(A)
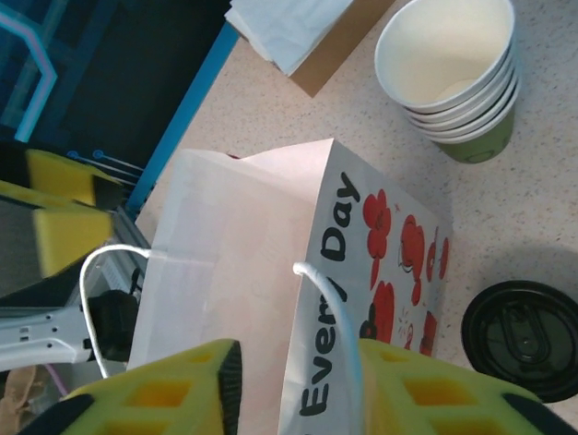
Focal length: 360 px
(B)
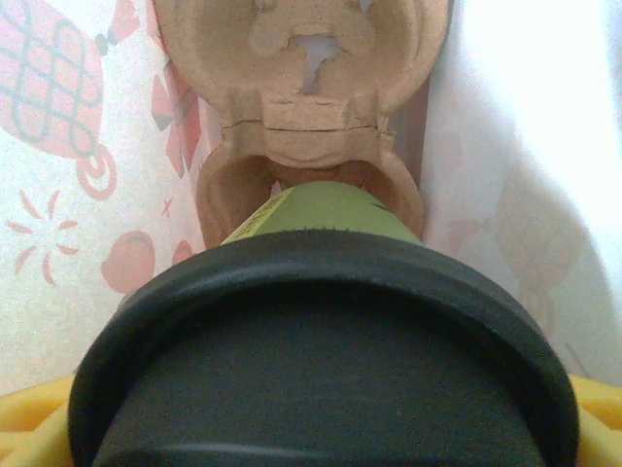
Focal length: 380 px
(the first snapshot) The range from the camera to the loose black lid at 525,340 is 28.6 cm.
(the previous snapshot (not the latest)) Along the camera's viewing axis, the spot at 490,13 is 22.9 cm out.
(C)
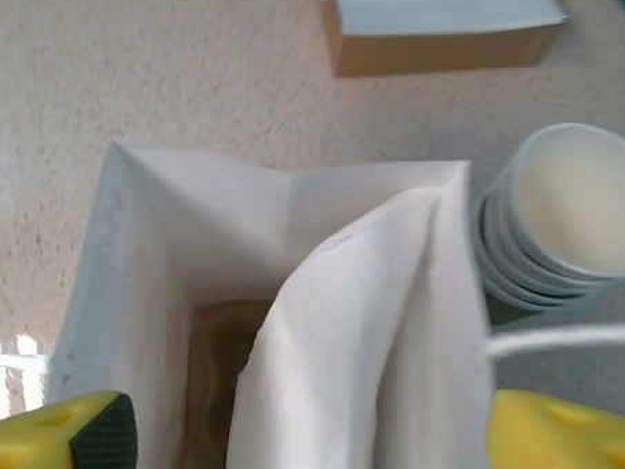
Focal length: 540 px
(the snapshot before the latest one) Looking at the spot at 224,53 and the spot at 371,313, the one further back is the spot at 224,53.
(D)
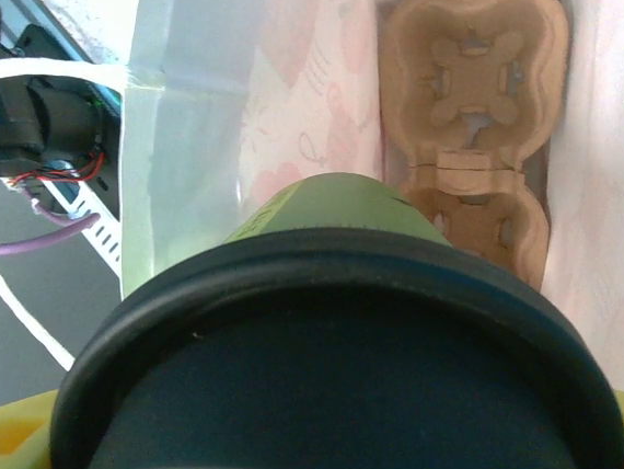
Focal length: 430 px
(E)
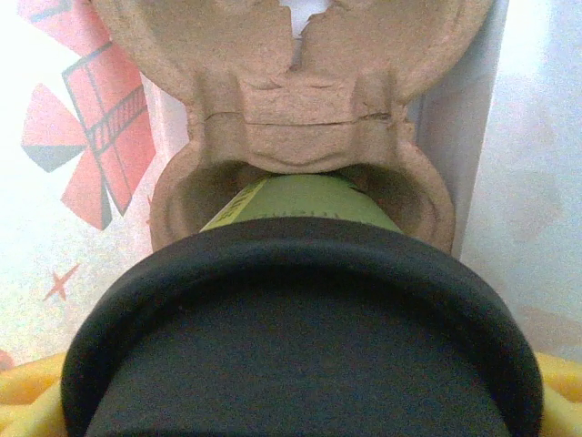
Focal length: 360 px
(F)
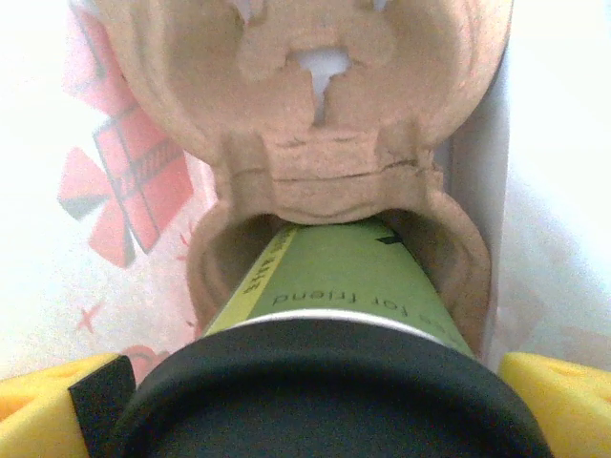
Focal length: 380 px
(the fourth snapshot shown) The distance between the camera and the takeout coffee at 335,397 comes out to 4.7 cm.
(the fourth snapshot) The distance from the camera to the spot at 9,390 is 49.1 cm.
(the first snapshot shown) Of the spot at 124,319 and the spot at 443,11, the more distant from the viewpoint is the spot at 124,319.
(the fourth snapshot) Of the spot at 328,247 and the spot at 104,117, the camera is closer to the spot at 328,247.
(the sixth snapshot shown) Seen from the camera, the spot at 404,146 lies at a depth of 11.9 cm.
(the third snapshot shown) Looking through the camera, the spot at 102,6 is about 51.5 cm away.
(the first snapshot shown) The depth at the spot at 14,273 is 16.5 cm.
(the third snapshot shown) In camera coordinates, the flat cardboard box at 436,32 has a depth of 45.9 cm.
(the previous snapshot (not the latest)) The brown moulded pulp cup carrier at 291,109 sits 11.3 cm from the camera.
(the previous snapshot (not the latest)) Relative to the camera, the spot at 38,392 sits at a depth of 6.7 cm.
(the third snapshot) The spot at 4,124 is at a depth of 45.6 cm.
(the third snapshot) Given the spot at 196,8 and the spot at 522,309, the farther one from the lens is the spot at 196,8.
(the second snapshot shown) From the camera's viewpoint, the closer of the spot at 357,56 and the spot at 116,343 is the spot at 116,343.
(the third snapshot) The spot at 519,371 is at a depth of 41.5 cm.
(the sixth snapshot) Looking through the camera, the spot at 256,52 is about 13.0 cm away.
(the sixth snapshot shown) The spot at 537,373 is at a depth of 7.8 cm.
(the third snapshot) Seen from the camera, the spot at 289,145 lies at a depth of 47.3 cm.
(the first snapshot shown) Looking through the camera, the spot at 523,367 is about 28.3 cm away.
